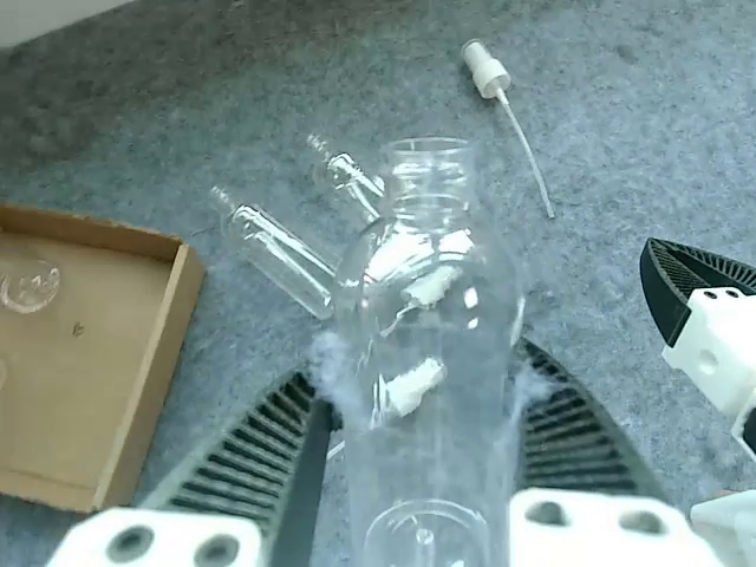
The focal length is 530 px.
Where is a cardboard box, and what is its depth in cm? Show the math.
Location: (160, 343)
Edges: (64, 510), (105, 221)
Size in pixels = √((105 − 64)² + (510 − 221)²) = 292 px
True size ≈ 16.2 cm
Depth = focal length × true size / size in pixels = 530 × 16.2 / 292 = 29.4 cm
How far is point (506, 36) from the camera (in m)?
0.412
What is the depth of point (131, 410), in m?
0.298
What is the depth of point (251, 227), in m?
0.367
